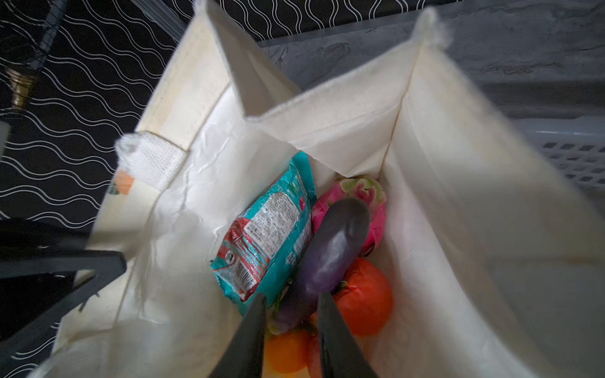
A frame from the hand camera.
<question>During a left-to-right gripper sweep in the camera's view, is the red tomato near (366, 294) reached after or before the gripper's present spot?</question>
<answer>after</answer>
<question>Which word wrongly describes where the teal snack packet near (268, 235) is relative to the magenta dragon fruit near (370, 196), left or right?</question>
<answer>right</answer>
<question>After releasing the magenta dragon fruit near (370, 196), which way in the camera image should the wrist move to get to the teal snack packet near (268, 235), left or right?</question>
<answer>left</answer>
